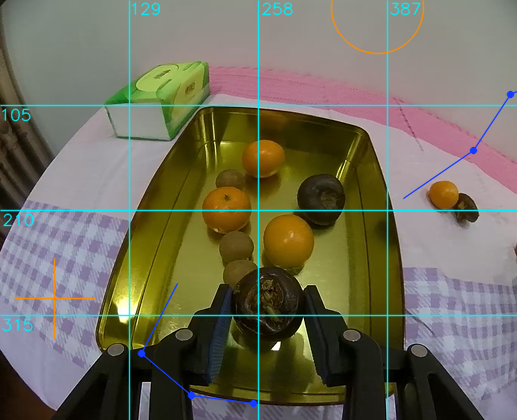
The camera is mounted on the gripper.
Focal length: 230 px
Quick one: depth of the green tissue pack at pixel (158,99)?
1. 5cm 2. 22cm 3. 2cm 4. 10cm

2.

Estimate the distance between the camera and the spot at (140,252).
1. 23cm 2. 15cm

2.

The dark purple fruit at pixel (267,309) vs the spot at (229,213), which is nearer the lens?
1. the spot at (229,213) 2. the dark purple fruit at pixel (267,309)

2.

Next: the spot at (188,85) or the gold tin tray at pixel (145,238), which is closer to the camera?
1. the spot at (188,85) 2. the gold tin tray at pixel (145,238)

2.

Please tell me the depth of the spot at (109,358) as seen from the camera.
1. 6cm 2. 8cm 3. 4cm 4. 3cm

1.

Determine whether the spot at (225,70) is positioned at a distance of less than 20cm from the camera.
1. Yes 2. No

2.

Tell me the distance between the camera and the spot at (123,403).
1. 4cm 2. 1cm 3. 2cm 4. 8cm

1.

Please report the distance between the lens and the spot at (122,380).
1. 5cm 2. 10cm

1.

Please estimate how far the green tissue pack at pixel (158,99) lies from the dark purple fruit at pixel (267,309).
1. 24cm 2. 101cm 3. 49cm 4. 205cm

1.

